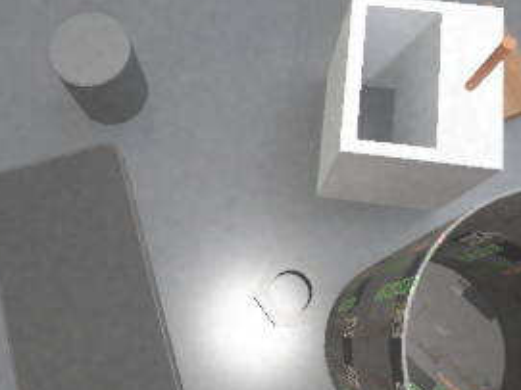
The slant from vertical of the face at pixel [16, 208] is 90°.
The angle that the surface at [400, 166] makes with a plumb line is 1°.
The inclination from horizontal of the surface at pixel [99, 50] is 0°.
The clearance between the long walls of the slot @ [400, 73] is 3 centimeters.
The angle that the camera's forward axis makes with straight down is 15°.
